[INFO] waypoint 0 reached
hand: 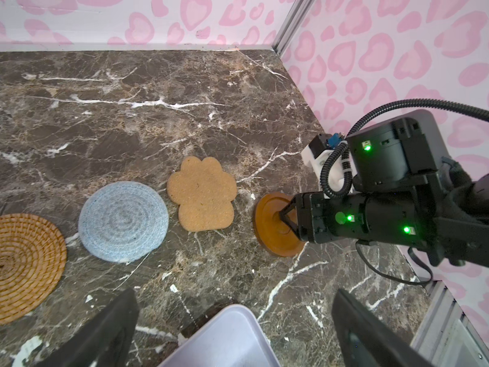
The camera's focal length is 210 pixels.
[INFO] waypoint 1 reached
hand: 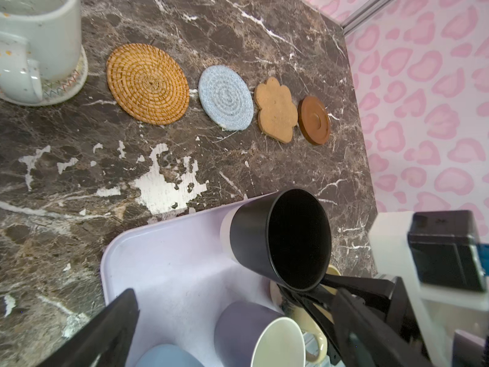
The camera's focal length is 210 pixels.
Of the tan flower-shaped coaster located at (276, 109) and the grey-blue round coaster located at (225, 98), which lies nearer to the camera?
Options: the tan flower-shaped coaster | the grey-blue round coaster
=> the grey-blue round coaster
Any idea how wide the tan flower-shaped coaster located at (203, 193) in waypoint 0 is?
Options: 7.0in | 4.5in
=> 4.5in
